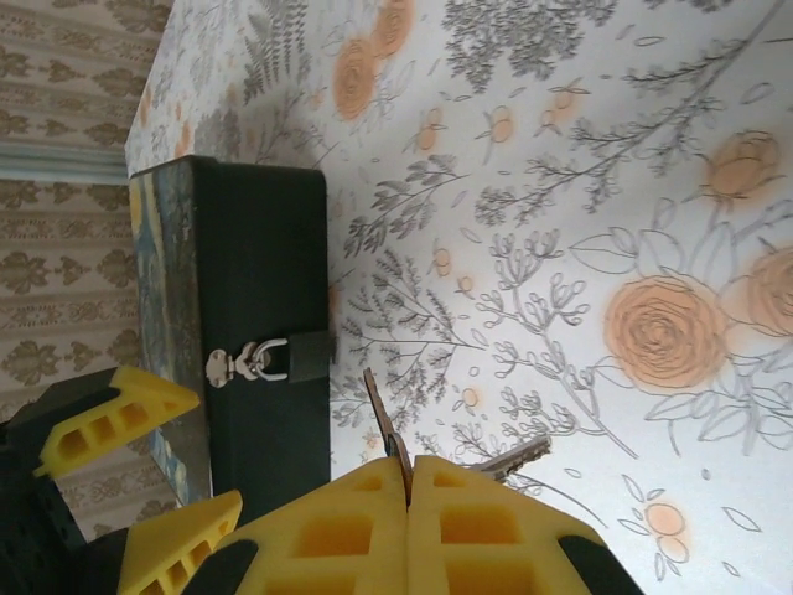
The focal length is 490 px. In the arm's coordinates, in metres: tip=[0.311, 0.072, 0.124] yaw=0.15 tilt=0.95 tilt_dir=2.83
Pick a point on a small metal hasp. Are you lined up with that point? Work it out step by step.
Small metal hasp: at (223, 366)
Going straight down, the gripper lands at: (663, 383)
Offset right in the picture ≈ -0.214 m
Offset up in the picture ≈ -0.016 m (as if seen from straight overhead; perspective puts the point's pixel above the landing spot)
Picture right, in the arm's axes = (cos(yaw), sin(yaw)) = (cos(0.15), sin(0.15)) = (0.989, 0.149)
Picture up, in the arm's axes = (-sin(yaw), cos(yaw)) = (-0.149, 0.989)
Move = offset right · picture right + offset up · picture up = -0.214 · (0.989, 0.149) + (-0.016) · (-0.149, 0.989) = (-0.209, -0.048) m
Target = tip + move = (0.311, 0.072) + (-0.209, -0.048) = (0.102, 0.024) m
Distance to move = √((-0.209)² + (-0.048)²) = 0.214 m
Lined up (within 0.02 m)? 0.214 ≥ 0.02, so no
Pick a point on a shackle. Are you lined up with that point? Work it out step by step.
Shackle: at (267, 360)
Going straight down, the gripper lands at: (663, 383)
Offset right in the picture ≈ -0.214 m
Offset up in the picture ≈ -0.015 m (as if seen from straight overhead; perspective puts the point's pixel above the landing spot)
Picture right, in the arm's axes = (cos(yaw), sin(yaw)) = (cos(0.15), sin(0.15)) = (0.989, 0.149)
Picture up, in the arm's axes = (-sin(yaw), cos(yaw)) = (-0.149, 0.989)
Move = offset right · picture right + offset up · picture up = -0.214 · (0.989, 0.149) + (-0.015) · (-0.149, 0.989) = (-0.209, -0.047) m
Target = tip + move = (0.311, 0.072) + (-0.209, -0.047) = (0.102, 0.025) m
Distance to move = √((-0.209)² + (-0.047)²) = 0.214 m
Lined up (within 0.02 m)? 0.214 ≥ 0.02, so no
